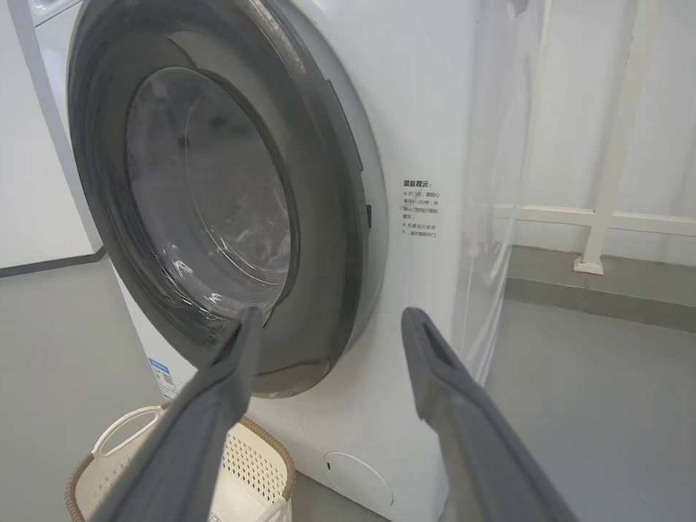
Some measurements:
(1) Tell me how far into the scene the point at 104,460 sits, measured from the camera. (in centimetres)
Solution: About 46.7 cm.
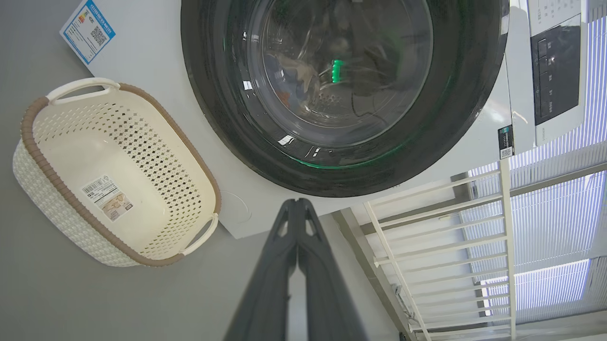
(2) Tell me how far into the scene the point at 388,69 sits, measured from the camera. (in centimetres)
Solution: About 37.2 cm.
